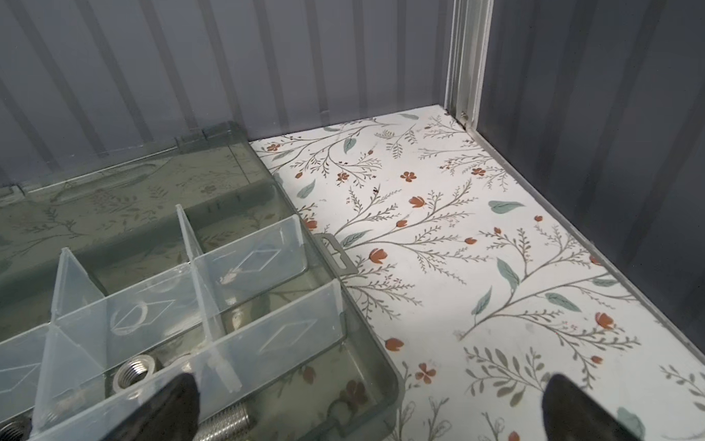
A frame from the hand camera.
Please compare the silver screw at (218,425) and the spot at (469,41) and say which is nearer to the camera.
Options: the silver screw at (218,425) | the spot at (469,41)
the silver screw at (218,425)
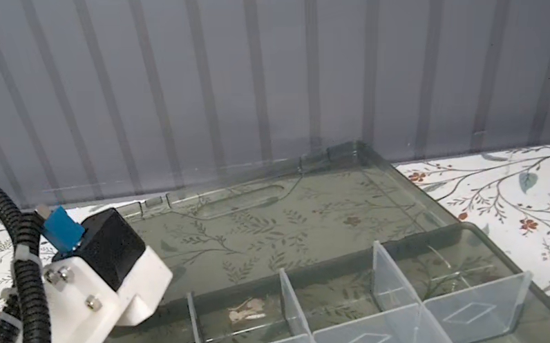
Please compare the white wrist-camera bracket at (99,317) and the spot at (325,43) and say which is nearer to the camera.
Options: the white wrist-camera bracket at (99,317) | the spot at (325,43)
the white wrist-camera bracket at (99,317)
